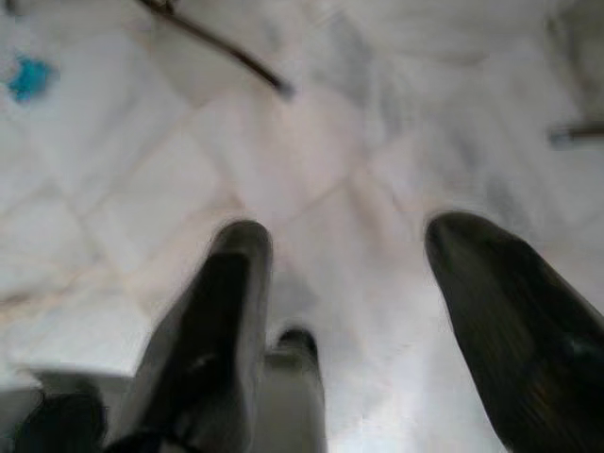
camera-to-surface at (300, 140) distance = 66.3 centimeters
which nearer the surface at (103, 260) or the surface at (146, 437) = The surface at (146, 437)
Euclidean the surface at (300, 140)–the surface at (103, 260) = 40.3 centimeters
